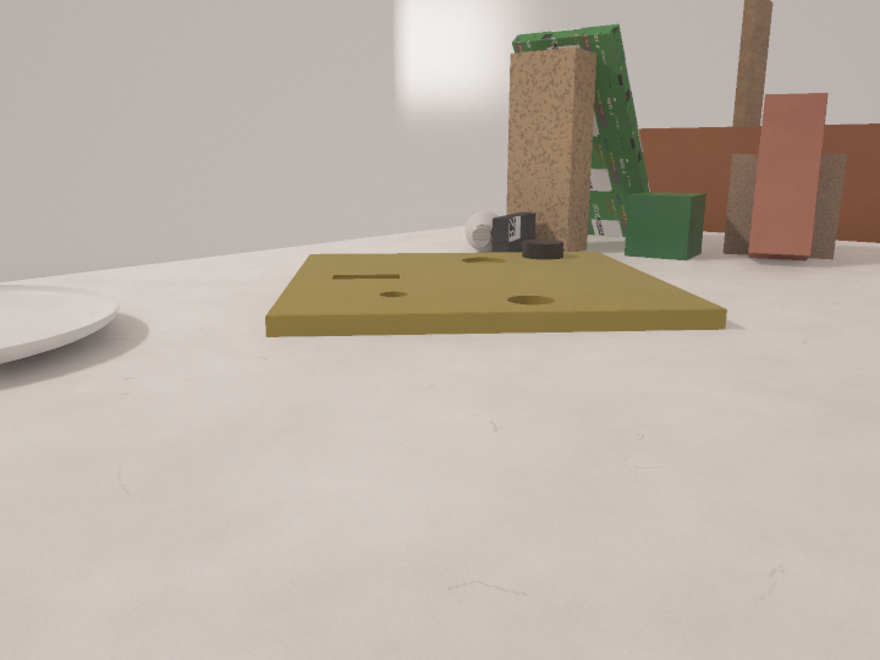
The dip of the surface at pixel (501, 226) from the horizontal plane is 90°.
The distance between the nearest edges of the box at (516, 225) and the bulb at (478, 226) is 1 centimetre.
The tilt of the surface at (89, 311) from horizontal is 21°.
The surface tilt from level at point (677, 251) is 90°.
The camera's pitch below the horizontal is 14°.
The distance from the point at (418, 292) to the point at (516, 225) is 21 centimetres.
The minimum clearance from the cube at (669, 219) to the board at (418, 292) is 6 centimetres.
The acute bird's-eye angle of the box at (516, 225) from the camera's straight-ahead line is 24°.
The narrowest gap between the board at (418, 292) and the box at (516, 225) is 1 centimetre.
